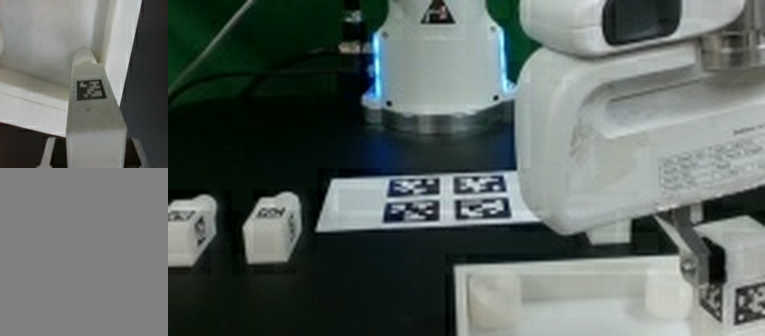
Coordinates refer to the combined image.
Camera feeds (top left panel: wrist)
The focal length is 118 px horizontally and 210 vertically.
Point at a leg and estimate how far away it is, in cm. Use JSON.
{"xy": [91, 105], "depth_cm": 7.3}
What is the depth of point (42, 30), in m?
0.141
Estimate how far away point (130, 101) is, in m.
0.176
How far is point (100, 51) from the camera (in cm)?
15.2
